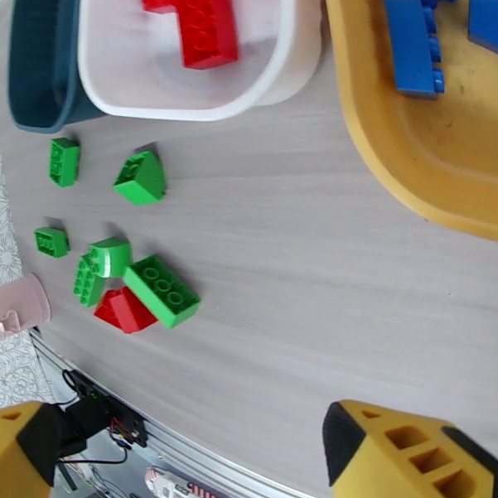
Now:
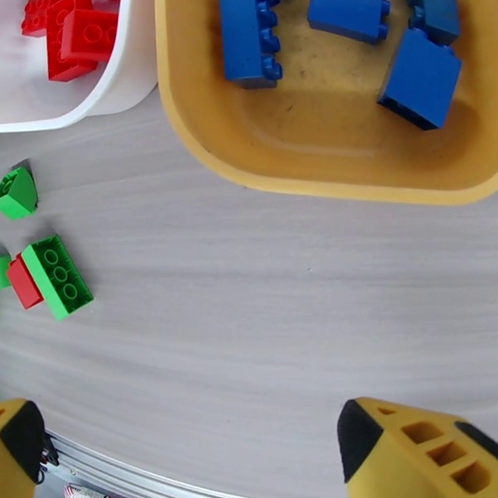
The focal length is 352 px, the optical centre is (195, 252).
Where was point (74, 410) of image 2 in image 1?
[178, 399]
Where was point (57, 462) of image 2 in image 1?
[145, 444]
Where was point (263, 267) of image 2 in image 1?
[408, 286]
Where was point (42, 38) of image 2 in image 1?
[168, 16]
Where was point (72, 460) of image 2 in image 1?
[162, 444]
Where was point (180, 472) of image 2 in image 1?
[274, 471]
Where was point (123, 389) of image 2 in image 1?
[238, 387]
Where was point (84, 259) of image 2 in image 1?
[216, 254]
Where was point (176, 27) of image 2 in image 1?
[350, 26]
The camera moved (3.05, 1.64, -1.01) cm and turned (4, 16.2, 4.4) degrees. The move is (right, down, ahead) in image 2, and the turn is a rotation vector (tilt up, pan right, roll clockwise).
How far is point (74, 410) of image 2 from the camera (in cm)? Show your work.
Same point in image 1: (178, 399)
Lens distortion: too large to triangulate
Estimated depth: about 34.7 cm
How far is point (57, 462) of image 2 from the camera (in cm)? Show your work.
Same point in image 1: (145, 444)
Lens distortion: too large to triangulate
Estimated depth: about 41.4 cm
